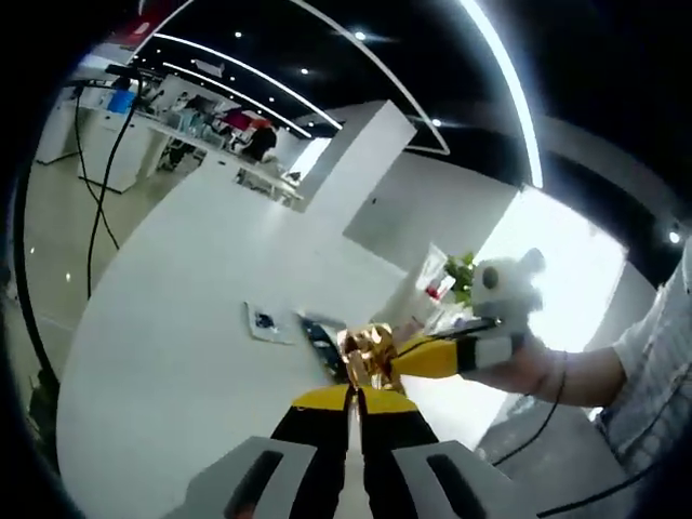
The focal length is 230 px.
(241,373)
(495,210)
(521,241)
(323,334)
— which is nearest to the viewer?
(241,373)

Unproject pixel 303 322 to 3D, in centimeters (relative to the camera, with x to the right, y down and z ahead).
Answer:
(-7.2, 5.5, 30.1)

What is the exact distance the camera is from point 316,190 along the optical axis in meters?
2.65

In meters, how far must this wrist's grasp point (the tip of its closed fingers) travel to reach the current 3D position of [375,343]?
0.03

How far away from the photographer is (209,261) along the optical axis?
0.28 meters

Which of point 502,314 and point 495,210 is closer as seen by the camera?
point 502,314

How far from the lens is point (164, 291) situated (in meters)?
0.17

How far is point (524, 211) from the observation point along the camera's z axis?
2.02 m

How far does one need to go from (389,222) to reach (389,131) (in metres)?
1.32

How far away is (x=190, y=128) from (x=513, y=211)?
189.21 inches

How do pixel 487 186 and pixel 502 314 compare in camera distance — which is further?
pixel 487 186

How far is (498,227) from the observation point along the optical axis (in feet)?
7.26

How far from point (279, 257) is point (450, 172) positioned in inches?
121.44

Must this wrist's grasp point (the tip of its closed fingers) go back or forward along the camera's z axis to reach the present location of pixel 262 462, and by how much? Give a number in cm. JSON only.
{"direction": "back", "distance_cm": 8.1}

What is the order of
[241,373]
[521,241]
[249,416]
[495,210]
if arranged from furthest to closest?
[495,210] → [521,241] → [241,373] → [249,416]

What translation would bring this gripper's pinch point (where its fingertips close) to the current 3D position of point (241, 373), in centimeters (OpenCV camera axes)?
(-9.7, 2.9, 4.5)

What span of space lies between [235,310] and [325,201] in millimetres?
2730

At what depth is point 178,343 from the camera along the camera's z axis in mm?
146

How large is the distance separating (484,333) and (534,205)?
2794mm

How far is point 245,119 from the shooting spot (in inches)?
128.83

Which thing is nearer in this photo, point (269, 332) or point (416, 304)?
point (269, 332)

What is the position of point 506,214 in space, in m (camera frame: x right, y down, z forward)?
(1.742, -0.784, 2.170)

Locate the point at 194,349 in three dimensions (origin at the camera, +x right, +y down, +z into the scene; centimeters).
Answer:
(-13.9, 5.8, 15.3)

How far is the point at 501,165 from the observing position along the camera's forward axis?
223.3 centimetres

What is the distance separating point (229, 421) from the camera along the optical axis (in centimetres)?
12.3

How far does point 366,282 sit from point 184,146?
393.4cm

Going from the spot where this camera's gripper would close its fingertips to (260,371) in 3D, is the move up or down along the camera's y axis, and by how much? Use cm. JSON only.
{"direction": "down", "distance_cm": 3.2}
